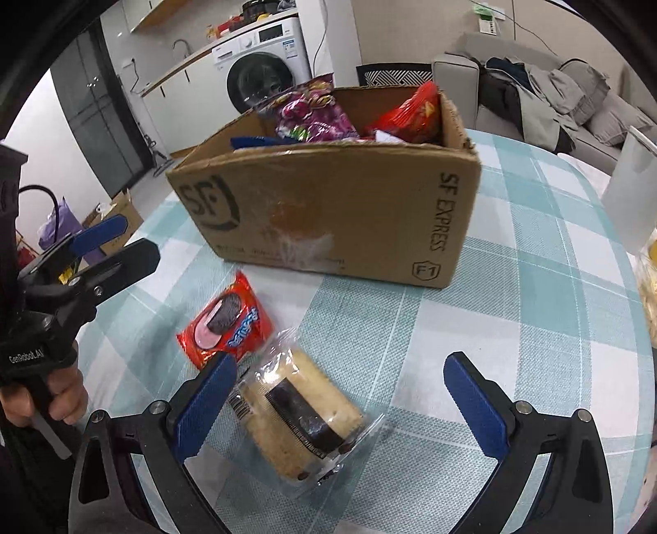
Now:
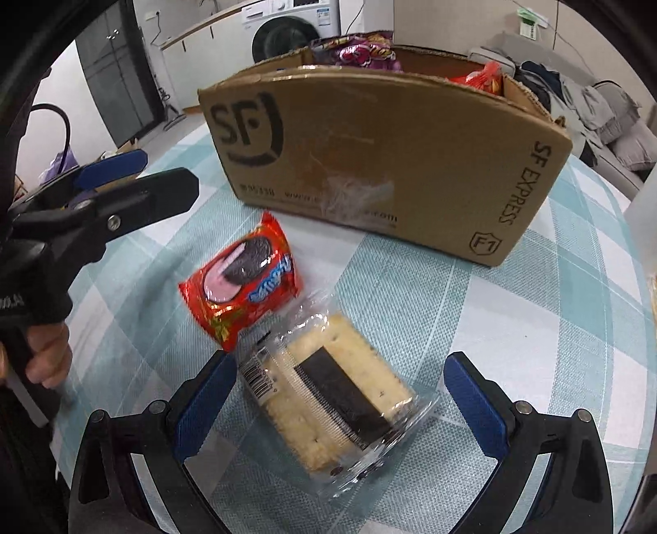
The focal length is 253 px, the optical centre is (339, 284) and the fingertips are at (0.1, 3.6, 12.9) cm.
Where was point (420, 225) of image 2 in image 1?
[365, 264]
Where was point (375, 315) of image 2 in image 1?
[333, 347]
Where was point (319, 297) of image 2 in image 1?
[285, 337]
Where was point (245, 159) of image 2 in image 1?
[215, 226]
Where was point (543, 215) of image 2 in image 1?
[502, 222]
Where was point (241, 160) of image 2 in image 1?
[213, 227]
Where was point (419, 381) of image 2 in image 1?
[373, 399]
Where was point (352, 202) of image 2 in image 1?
[304, 253]
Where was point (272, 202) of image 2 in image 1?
[244, 257]
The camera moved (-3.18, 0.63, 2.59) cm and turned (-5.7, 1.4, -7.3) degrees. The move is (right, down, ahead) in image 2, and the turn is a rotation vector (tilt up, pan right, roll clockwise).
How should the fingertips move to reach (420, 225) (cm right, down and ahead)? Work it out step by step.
In image 1: (365, 264)
Lens distortion: too large to triangulate
Depth by eye ≈ 14.0 cm
Right of the camera ≈ 4.7 cm
Down from the camera ≈ -3.4 cm
From the fingertips = (right, down, depth) − fingertips = (4.7, -3.4, 14.0) − (0.1, 3.6, 12.9) = (4.6, -7.0, 1.1) cm
Between the fingers? no
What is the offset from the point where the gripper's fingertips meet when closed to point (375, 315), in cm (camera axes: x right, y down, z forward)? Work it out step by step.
In image 1: (333, 347)
Lens distortion: small
Without the rotation = (333, 347) rotated by (5.7, -1.4, 7.3) degrees = (321, 319)
Shift in x = 321 − 375 = -54 px
Pixels from centre = 321 − 339 = -18 px
Depth = (focal length × move right − pixels from centre × move ahead) / shift = (253 × (-3.18) − (-18) × 2.59) / (-54) = (-804.54 − (-46.62)) / (-54) = -757.92 / (-54) = 14.0 cm
Right of the camera = (x − centre x) × depth / focal length = (375 − 339) × 14.0 / 253 = 2.0 cm
Down from the camera = (y − centre y) × depth / focal length = (315 − 284) × 14.0 / 253 = 1.7 cm
From the fingertips = (right, down, depth) − fingertips = (2.0, 1.7, 14.0) − (0.1, 3.6, 12.9) = (1.9, -1.9, 1.1) cm
Between the fingers? no
